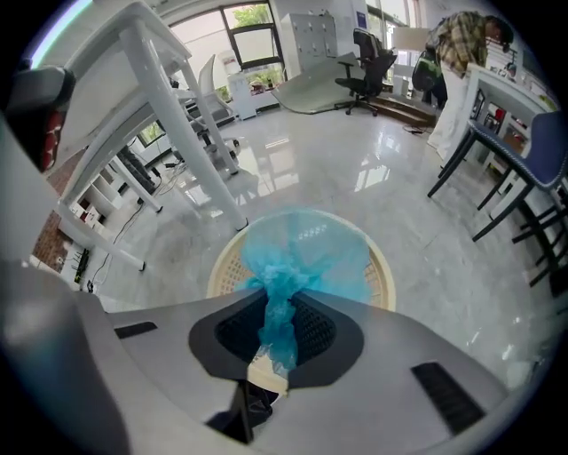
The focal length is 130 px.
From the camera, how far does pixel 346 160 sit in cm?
75.3

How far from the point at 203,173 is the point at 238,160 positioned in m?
0.775

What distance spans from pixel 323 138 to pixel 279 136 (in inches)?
17.40

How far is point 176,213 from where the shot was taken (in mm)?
782

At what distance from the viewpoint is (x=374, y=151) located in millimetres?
777

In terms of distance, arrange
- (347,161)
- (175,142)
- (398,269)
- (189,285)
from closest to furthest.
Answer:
1. (175,142)
2. (398,269)
3. (189,285)
4. (347,161)

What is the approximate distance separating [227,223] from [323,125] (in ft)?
4.526

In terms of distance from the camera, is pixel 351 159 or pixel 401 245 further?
pixel 351 159

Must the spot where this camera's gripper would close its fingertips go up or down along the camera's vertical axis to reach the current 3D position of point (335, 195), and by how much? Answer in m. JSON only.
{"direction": "up", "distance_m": 0.178}

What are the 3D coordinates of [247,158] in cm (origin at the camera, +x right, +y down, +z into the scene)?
(-26.9, -51.7, 100.9)

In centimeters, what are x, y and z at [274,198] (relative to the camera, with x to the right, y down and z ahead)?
(-2.9, -12.0, 65.7)

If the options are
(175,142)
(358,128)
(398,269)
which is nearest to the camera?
(175,142)

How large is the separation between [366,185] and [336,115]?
4.835 ft

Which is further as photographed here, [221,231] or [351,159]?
[351,159]

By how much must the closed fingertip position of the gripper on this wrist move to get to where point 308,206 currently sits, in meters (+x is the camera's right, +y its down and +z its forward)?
(0.130, -0.125, 0.478)

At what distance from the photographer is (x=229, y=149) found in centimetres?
104.5

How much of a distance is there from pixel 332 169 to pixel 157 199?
58.88 inches

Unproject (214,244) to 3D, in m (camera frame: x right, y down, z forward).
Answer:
(-0.296, 0.099, 0.564)

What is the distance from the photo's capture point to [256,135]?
4.413 feet

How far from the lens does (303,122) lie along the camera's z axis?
1380 mm

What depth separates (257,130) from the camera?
58.36 inches

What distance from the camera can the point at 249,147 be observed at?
1142 mm

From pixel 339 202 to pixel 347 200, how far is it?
0.127 feet

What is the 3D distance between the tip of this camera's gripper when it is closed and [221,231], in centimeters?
56.6

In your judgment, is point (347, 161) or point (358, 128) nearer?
point (347, 161)

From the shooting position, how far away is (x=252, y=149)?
43.41 inches

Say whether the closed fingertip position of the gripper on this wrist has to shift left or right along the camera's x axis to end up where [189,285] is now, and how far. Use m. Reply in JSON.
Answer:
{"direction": "left", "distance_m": 0.370}
